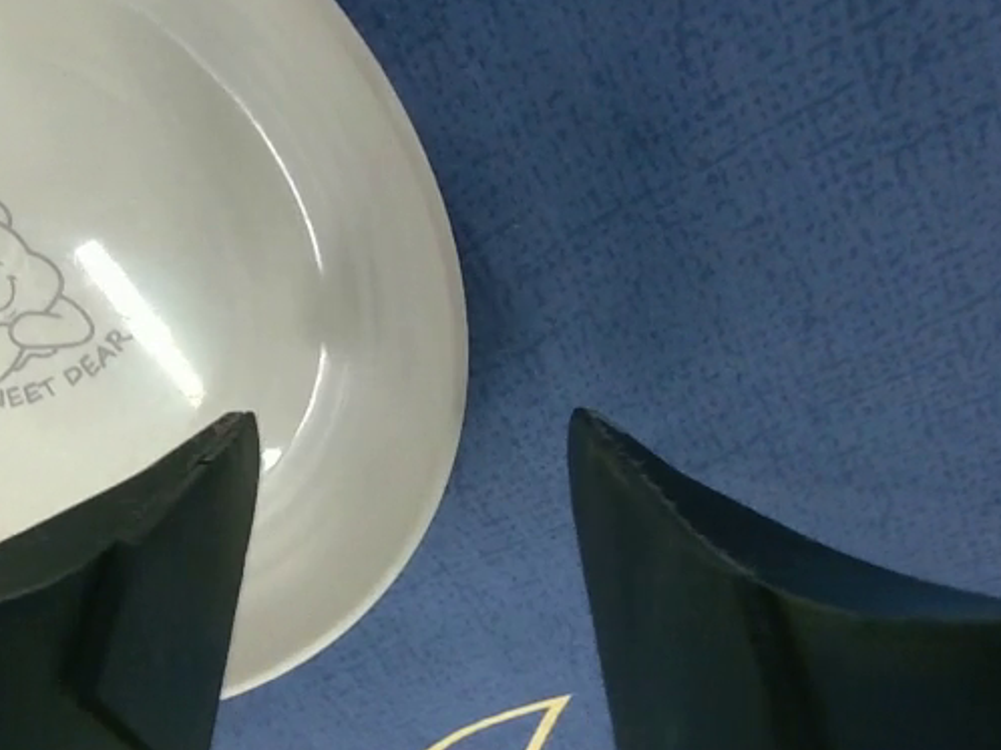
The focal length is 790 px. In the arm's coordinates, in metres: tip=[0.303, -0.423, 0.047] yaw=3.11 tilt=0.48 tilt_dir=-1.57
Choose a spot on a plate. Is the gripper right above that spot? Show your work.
Plate: pixel (95, 190)
Going straight down, the gripper lands at: (412, 412)
Gap right in the picture ≈ -0.062 m
Gap up in the picture ≈ 0.042 m
Picture right, in the arm's axes = (cos(yaw), sin(yaw)) = (cos(3.11), sin(3.11)) = (-1.000, 0.032)
Picture up, in the arm's axes = (-sin(yaw), cos(yaw)) = (-0.032, -1.000)
Move = gap right · picture right + gap up · picture up = -0.062 · (-1.000, 0.032) + 0.042 · (-0.032, -1.000) = (0.061, -0.044) m
Target = tip + move = (0.303, -0.423) + (0.061, -0.044) = (0.364, -0.467) m
Distance to move = √(0.061² + (-0.044)²) = 0.075 m
Lined up (within 0.02 m)? 0.075 ≥ 0.02, so no
